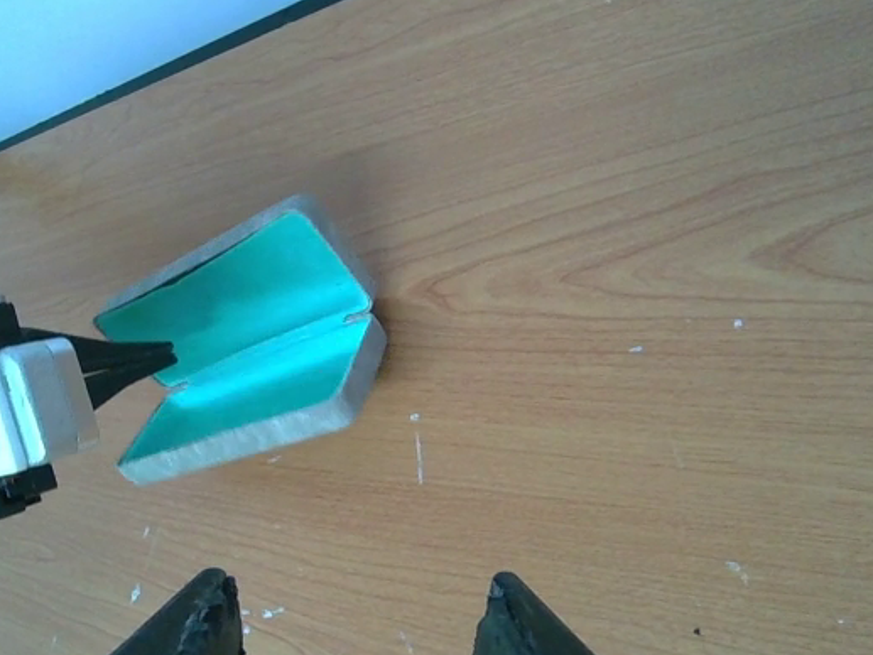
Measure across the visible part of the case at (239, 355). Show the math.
Actual span ≈ 11.0 cm
Opposite edges: (206, 245), (269, 450)
Span in the image = √((269 - 206)² + (450 - 245)²) = 214 px
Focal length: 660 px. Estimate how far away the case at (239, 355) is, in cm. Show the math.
Depth = focal length × actual span / span in the image = 660 × 11.0 / 214 = 33.9 cm
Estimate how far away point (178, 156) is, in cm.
48.4
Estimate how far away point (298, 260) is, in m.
0.324
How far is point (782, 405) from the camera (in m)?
0.221
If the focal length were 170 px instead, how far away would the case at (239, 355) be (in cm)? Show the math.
Depth = focal length × actual span / span in the image = 170 × 11.0 / 214 = 8.7 cm
